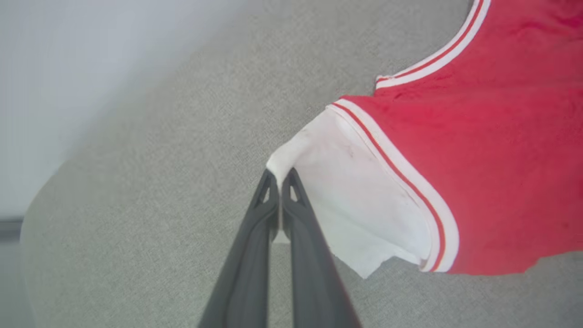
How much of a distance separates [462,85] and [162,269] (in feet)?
1.092

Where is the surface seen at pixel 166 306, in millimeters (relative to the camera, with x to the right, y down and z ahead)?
(-120, 146, 209)

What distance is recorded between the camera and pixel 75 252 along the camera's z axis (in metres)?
0.248

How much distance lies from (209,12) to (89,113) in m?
0.308

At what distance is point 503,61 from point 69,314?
0.522 metres

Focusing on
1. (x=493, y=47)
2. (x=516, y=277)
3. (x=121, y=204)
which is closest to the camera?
(x=516, y=277)

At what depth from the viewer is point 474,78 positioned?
19.5 cm

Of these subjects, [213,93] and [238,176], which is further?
[213,93]

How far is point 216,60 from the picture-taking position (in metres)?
0.274

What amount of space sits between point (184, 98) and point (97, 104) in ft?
0.956

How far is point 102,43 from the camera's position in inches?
13.61

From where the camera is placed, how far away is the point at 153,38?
38.8cm

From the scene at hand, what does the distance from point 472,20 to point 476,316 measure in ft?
0.892

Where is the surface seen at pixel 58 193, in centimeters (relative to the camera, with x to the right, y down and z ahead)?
(-30.9, 4.9, 28.0)

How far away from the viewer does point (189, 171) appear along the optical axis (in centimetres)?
23.7

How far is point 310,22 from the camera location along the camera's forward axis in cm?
25.5

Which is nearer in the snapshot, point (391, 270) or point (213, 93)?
point (391, 270)

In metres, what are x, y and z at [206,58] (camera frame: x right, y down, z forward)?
(-0.107, -0.125, 0.280)

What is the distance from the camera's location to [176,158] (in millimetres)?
245

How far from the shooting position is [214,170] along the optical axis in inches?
9.08

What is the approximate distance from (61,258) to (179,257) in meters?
0.174

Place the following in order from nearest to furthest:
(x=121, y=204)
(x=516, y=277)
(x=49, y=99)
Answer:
(x=516, y=277) < (x=121, y=204) < (x=49, y=99)

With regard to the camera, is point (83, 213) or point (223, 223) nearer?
point (223, 223)
